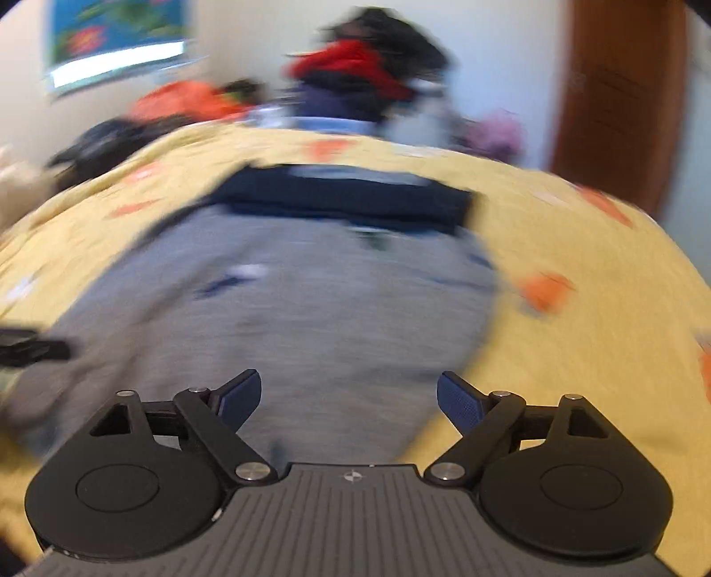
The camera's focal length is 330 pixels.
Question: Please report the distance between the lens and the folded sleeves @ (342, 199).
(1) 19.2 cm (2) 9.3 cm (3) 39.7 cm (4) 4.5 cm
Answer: 3

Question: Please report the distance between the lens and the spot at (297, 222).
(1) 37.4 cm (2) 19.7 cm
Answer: 1

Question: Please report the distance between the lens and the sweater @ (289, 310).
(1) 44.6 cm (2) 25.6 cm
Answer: 2

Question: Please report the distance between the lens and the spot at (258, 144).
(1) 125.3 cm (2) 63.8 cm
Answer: 2

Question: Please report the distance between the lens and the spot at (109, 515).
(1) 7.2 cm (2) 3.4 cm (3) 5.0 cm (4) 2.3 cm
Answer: 2

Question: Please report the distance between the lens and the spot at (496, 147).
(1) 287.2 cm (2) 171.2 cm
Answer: 2

